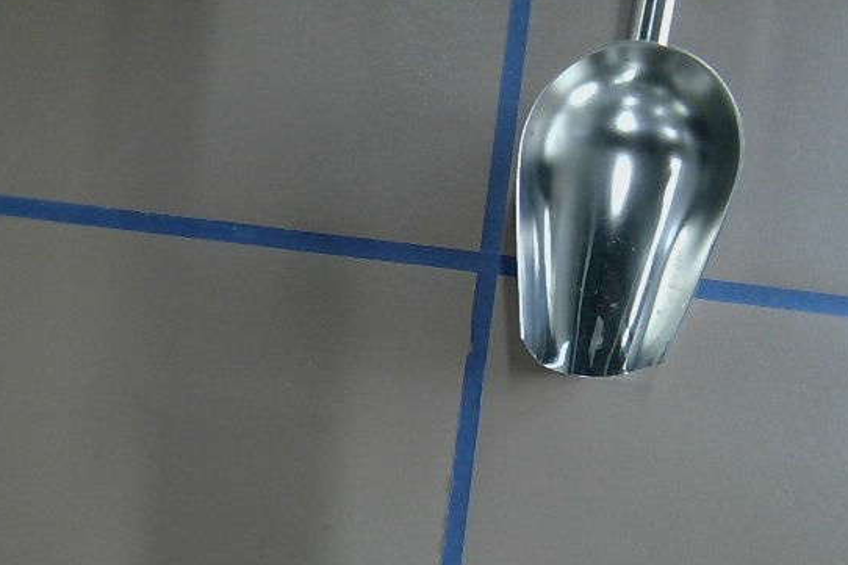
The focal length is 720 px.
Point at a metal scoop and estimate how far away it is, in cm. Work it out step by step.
Position in the image: (631, 140)
Edge pixels: (520, 152), (723, 215)
Apparent span = sqrt((723 - 520)^2 + (215 - 152)^2) = 213 px
True span: about 9.4 cm
Distance from the camera = focal length * true span / apparent span = 720 * 9.4 / 213 = 31.8 cm
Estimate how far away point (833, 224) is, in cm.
35.6
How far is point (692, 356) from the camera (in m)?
0.356
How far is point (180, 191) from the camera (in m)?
0.355
